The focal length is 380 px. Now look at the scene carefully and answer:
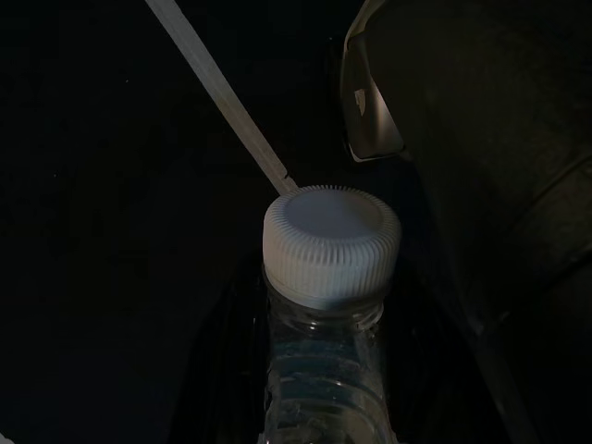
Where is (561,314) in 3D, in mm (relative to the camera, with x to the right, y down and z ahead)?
(53, 19, 75)

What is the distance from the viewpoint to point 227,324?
0.234 ft

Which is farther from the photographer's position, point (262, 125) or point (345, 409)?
point (262, 125)

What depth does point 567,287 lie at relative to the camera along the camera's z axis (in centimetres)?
7.4

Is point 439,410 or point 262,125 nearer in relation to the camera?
point 439,410

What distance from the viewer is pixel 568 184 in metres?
0.076

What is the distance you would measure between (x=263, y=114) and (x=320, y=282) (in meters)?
0.364

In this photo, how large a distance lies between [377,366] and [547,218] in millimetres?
47

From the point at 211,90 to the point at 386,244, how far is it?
37.2 cm

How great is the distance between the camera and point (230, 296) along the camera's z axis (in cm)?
7.6

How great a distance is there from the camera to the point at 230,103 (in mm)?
403

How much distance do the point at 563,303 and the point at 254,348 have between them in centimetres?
6.2

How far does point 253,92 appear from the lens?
0.407 metres

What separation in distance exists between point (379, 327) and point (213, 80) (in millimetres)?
379

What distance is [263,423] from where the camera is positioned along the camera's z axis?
2.71 inches

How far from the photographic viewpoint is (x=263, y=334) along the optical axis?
0.072m

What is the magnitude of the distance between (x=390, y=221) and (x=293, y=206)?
20mm

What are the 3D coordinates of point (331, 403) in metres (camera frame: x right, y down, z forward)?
(0.007, 0.038, 0.077)

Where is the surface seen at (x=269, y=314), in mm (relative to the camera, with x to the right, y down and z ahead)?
(-6, 19, 77)

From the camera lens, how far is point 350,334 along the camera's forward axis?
0.076 meters
